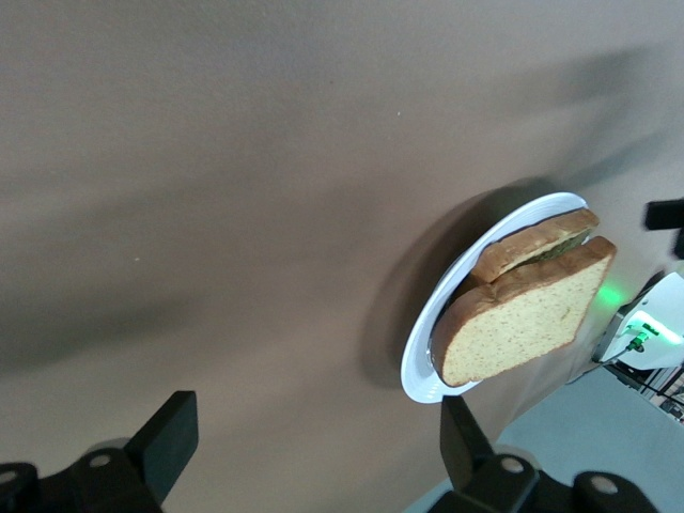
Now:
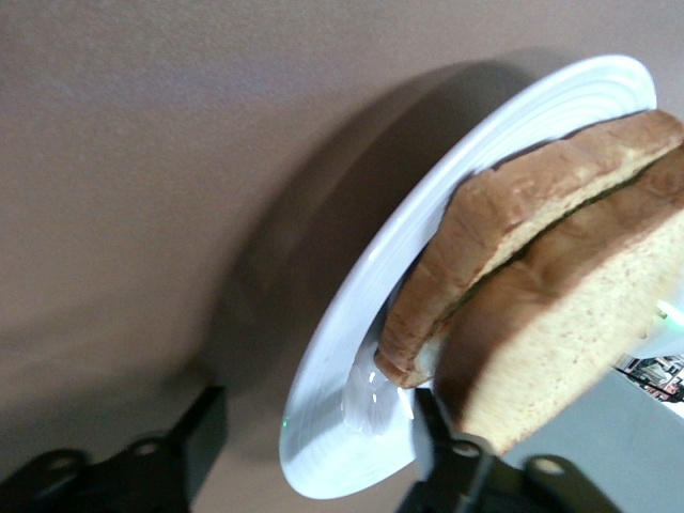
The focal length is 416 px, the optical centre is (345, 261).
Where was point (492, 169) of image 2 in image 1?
[498, 241]
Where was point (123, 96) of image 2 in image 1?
[376, 221]
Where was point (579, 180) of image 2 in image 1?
[536, 246]
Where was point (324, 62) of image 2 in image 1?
[434, 201]
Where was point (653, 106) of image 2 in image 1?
[586, 205]
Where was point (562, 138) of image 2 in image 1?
[534, 225]
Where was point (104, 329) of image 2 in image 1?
[346, 298]
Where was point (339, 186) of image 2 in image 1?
[433, 244]
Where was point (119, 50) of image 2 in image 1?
[379, 209]
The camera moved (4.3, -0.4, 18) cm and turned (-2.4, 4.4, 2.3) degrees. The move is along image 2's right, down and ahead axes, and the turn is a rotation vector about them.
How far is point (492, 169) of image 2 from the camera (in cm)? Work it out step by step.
In image 1: (498, 241)
Lens distortion: small
With the camera's turn undone = (498, 241) rotated by (2.4, -4.4, -2.3) degrees = (462, 219)
Parallax in y = 219 - 169 = 50 px
Pixels from centre = 219 - 261 = -42 px
Depth = (focal length * move down - pixels from centre * move ahead) / parallax = (416 * (-0.4) - (-42) * 18) / 50 = (-166.4 - (-756)) / 50 = 589.6 / 50 = 11.8 cm
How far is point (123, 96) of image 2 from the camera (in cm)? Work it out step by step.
In image 1: (376, 221)
Lens distortion: small
With the camera's turn undone = (376, 221) rotated by (2.4, -4.4, -2.3) degrees = (342, 203)
Parallax in x = 342 - 123 = 219 px
Pixels from centre = 342 - 345 = -3 px
Depth = (focal length * move right - pixels from centre * move ahead) / parallax = (416 * 4.3 - (-3) * 18) / 219 = (1788.8 - (-54)) / 219 = 1842.8 / 219 = 8.4 cm
